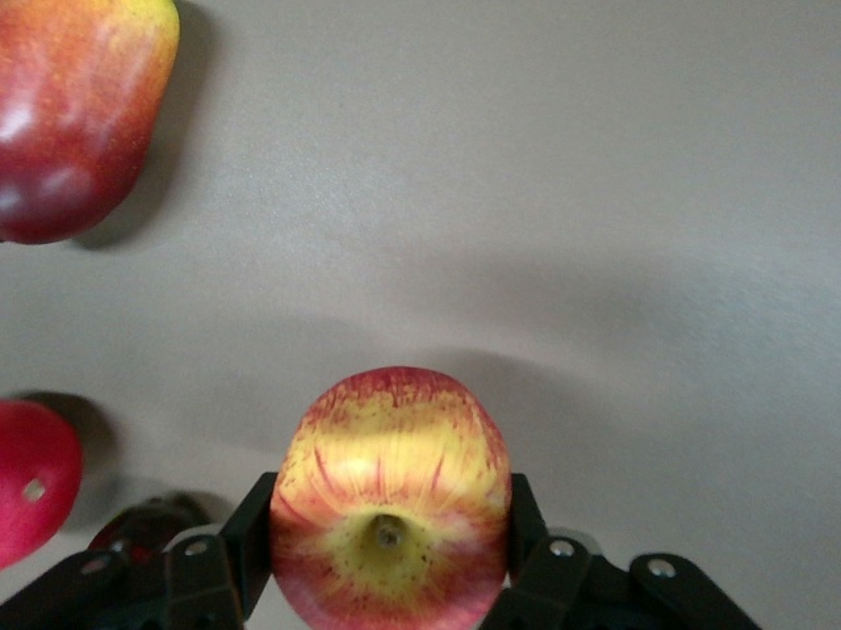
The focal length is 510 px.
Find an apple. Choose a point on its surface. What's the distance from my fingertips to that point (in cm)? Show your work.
Where the fingertips would meet: at (392, 513), depth ≈ 16.4 cm
Apple: at (389, 505), depth ≈ 11.9 cm
Forward = object depth − fingertip depth = 11.9 − 16.4 = -4.5 cm
Right of the fingertips ≈ 0.2 cm
Down from the fingertips ≈ -1.9 cm
Straight-line distance = √(forward² + right² + down²) = √((-4.5)² + 0.2² + (-1.9)²) = 4.9 cm
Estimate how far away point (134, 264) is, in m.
0.236
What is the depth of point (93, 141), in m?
0.188
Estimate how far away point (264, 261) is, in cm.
23.1
